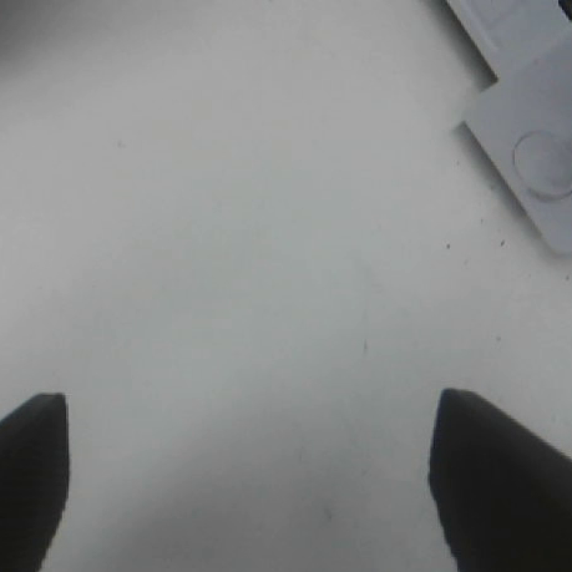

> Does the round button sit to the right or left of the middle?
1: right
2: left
1
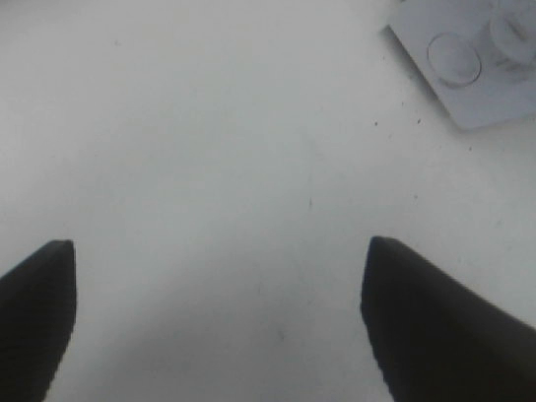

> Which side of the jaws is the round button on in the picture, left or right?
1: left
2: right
2
